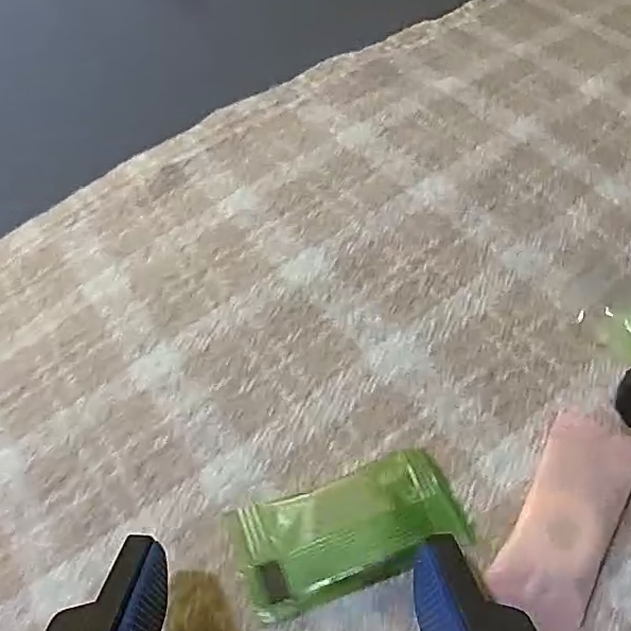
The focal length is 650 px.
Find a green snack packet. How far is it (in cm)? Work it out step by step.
Pixel: (346, 532)
Edge pixels: (242, 573), (452, 488)
Span in the image = sqrt((452 - 242)^2 + (573 - 488)^2) = 227 px
Real span ≈ 4.7 cm
Depth = focal length * real span / span in the image = 650 * 4.7 / 227 = 13.5 cm
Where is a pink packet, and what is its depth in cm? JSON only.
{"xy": [570, 527], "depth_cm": 12.0}
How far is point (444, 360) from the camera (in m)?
0.153
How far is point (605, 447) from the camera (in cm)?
13.0
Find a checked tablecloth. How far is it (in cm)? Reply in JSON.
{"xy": [303, 231], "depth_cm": 18.5}
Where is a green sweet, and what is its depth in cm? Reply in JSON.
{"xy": [627, 326], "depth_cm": 15.0}
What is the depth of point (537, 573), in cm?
11.6
